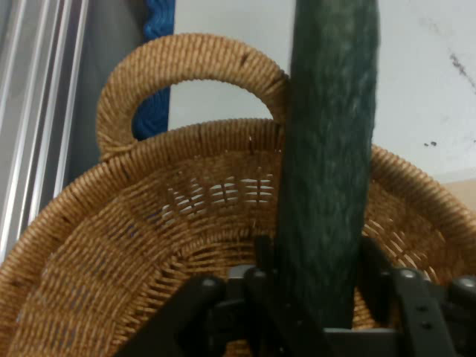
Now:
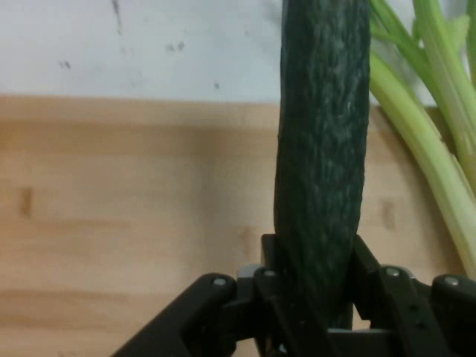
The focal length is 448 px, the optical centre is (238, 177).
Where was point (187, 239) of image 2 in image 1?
out of view
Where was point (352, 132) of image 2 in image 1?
moved
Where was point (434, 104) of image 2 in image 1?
out of view
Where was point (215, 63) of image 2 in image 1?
out of view
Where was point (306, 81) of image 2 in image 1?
moved
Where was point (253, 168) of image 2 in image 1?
out of view
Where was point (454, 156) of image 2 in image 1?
out of view
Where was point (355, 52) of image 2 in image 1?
moved
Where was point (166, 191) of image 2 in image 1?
out of view
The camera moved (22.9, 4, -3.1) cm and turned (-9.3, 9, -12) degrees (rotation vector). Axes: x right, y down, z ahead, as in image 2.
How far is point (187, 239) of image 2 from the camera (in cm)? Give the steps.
Same point in image 1: out of view, so can't triangulate
Depth ≈ 31.4 cm
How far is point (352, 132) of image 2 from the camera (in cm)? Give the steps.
Same point in image 1: it moved, so can't triangulate
Depth ≈ 14.7 cm
